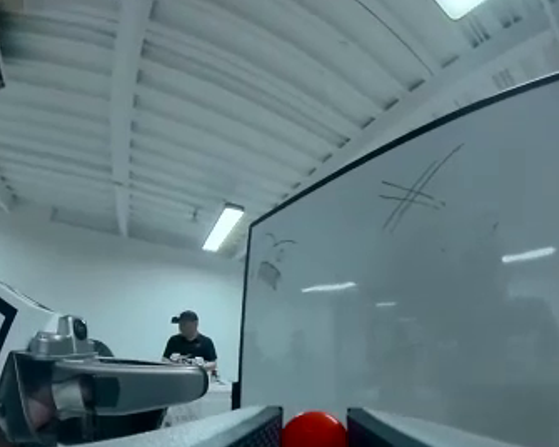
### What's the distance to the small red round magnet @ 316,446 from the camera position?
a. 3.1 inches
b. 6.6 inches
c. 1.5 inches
a

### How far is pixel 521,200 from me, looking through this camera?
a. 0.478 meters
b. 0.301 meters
b

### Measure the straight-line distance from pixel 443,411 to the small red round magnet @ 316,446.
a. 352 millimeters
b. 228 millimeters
a

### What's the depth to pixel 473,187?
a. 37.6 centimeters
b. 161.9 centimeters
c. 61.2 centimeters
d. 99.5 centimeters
a

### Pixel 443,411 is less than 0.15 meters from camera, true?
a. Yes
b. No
b

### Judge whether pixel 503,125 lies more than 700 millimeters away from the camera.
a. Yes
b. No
b

